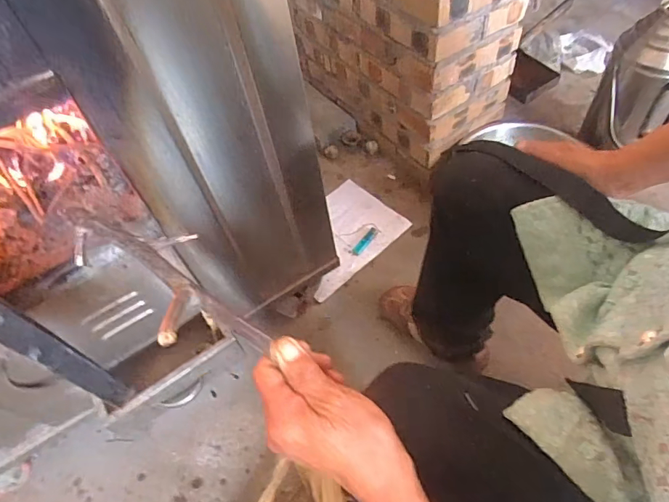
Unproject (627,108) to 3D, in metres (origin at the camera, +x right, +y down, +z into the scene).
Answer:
(0.588, -0.286, 0.867)

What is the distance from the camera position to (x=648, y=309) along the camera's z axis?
0.317 m

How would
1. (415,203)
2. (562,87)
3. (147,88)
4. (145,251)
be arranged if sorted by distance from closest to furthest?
(145,251) < (147,88) < (415,203) < (562,87)

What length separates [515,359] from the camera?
856 mm

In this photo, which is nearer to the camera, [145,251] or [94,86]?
[145,251]

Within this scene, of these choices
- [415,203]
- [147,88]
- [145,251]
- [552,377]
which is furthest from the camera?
[415,203]

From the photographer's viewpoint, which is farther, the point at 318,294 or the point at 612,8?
the point at 612,8

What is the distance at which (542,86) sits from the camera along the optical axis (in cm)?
108.1

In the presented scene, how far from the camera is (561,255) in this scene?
465 mm

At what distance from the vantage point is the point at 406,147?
102.4cm

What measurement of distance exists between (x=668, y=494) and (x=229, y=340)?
0.558m

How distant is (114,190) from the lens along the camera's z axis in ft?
1.993

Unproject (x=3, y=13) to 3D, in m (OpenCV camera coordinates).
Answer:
(-0.242, -0.175, 0.347)

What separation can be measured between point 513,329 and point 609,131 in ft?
1.539

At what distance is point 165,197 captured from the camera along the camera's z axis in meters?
0.545

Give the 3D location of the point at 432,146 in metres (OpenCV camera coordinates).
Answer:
(0.209, -0.222, 0.947)

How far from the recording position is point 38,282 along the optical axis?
0.535m

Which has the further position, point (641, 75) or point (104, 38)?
point (641, 75)

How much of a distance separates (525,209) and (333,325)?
0.503 m

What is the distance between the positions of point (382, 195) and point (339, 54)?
0.343m

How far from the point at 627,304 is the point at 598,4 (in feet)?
4.903

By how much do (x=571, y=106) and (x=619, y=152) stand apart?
0.830m

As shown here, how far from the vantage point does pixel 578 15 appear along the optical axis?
1.424m
